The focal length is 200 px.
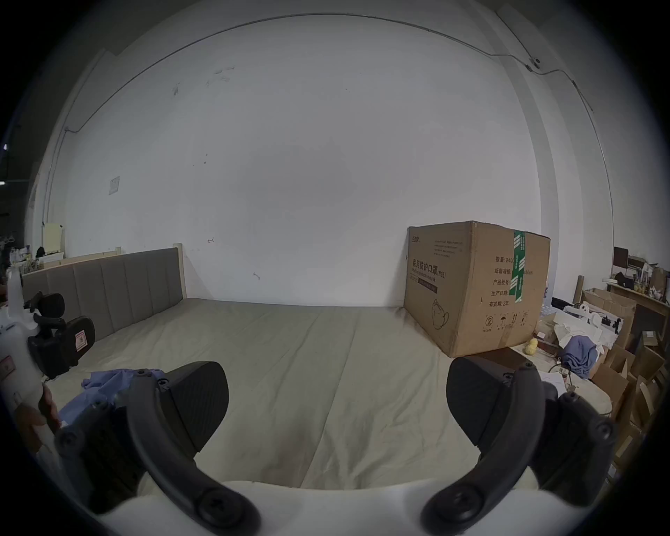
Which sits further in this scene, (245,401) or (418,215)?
(418,215)

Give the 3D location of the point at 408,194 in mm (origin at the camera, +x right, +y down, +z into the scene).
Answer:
(454, -453, 1111)

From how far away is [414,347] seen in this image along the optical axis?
0.71m

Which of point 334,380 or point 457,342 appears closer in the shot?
point 334,380

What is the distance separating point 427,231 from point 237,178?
116.2 centimetres

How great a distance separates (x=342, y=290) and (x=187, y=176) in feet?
4.48

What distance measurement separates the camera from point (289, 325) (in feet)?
2.92

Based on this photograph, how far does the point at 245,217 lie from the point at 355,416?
116.4cm

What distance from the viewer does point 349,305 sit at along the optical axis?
1213 mm

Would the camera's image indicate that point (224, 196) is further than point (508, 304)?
Yes

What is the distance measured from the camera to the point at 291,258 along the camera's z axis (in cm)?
116.7

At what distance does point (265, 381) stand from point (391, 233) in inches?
39.58

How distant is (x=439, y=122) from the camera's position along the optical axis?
1.02m

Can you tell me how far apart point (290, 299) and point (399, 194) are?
3.058 ft

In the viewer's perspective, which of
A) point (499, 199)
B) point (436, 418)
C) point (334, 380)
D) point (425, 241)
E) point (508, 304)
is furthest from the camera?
point (499, 199)

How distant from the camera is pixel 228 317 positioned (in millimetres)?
925

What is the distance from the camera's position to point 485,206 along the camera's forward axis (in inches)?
43.88

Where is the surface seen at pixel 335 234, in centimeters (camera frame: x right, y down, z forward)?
(0.5, -19.8, 114.8)

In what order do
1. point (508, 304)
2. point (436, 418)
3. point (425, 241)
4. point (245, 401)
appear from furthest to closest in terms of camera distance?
point (425, 241) → point (508, 304) → point (245, 401) → point (436, 418)

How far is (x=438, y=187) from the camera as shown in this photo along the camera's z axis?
43.35 inches

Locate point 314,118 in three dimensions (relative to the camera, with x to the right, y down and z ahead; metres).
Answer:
(-0.131, -0.954, 1.030)

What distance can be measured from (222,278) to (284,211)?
60.8 centimetres

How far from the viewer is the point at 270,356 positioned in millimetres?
625
